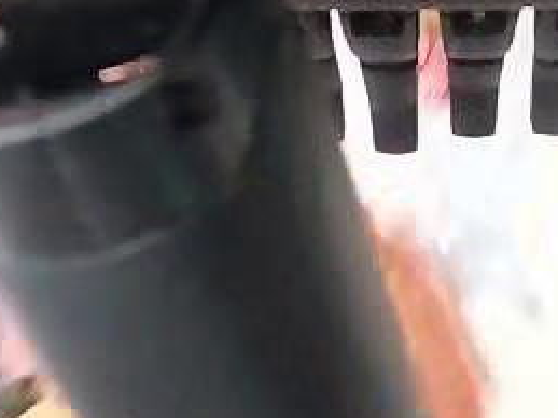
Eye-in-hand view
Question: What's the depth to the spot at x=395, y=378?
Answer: 7.9 centimeters

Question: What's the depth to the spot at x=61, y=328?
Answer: 6.1 centimeters

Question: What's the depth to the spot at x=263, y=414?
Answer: 6.7 centimeters

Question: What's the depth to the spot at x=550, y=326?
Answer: 46.5 centimeters

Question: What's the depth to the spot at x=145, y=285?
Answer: 5.7 centimeters

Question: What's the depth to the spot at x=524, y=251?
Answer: 48.9 centimeters

